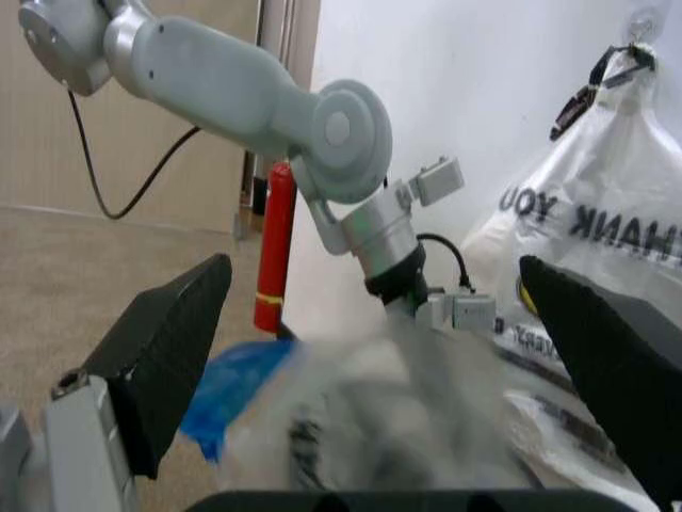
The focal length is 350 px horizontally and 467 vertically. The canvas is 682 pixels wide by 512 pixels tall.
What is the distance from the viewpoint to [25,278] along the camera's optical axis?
3.748 ft

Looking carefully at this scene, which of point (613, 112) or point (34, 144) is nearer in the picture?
point (613, 112)

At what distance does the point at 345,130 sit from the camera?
0.335m

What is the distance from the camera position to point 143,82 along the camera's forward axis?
0.361 m

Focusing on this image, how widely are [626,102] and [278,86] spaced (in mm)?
422

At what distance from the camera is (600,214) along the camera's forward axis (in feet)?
1.476

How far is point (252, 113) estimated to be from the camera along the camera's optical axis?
346 mm

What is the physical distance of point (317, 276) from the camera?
3.188 feet

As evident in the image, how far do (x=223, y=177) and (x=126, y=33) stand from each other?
1.940m

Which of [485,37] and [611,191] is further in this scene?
[485,37]

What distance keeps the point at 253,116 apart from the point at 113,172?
1985mm

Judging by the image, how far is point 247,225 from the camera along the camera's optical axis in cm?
242.0

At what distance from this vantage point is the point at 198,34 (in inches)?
13.58

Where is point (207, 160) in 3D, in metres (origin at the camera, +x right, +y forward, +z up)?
(-0.797, 2.149, 0.452)

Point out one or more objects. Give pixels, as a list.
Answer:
- blurred bag [353,394]

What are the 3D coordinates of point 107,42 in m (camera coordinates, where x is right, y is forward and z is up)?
(-0.245, 0.369, 0.173)

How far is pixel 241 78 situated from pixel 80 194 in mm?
2058
